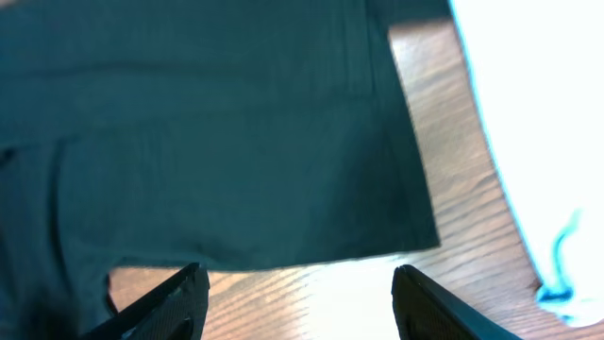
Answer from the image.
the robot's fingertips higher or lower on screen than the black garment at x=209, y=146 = lower
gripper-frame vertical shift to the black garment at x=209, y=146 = down by 3.1cm
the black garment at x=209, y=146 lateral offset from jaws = left by 8.7cm
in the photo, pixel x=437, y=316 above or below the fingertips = below
